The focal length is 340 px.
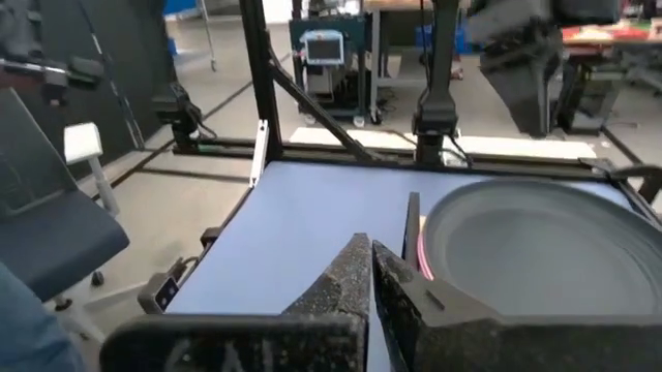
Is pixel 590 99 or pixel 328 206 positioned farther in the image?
pixel 590 99

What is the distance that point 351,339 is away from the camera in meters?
0.036

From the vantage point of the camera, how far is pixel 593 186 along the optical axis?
662 millimetres

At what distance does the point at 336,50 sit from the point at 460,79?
1.911m

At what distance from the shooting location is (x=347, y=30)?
8.220ft

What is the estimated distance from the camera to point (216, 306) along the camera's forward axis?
46.8 centimetres

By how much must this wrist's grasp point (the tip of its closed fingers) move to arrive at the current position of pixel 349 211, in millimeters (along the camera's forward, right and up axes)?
(526, 22, -25)

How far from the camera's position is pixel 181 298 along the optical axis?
47.9 centimetres

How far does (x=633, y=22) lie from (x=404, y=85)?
180.2 centimetres

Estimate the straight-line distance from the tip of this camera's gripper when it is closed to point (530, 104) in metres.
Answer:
0.261

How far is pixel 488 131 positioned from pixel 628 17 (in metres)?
1.573

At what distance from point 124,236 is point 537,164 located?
1201 mm

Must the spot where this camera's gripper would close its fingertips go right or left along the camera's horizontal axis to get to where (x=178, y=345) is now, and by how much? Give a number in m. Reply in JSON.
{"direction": "left", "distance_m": 0.028}

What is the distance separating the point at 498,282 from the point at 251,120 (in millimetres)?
2998

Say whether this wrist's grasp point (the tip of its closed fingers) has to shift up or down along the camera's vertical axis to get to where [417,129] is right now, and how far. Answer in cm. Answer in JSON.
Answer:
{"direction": "up", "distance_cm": 14.1}

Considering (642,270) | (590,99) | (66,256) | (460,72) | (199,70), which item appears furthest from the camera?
(199,70)

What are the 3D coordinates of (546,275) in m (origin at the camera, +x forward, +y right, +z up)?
(0.286, 0.184, -0.075)

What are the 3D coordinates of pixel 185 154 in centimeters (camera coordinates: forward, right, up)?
(86.5, -37.8, 8.7)

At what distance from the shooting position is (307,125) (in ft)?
9.087

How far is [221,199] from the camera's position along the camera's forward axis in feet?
6.895

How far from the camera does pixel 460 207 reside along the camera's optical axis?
1.077 feet

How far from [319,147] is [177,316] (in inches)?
31.31

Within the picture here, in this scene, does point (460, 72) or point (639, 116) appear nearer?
point (639, 116)

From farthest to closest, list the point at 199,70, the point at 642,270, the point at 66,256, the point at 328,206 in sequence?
the point at 199,70
the point at 66,256
the point at 328,206
the point at 642,270

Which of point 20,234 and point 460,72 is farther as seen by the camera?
point 460,72

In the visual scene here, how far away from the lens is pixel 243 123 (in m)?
3.028

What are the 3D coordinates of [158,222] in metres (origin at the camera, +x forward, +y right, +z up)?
(1.927, -1.000, -0.200)
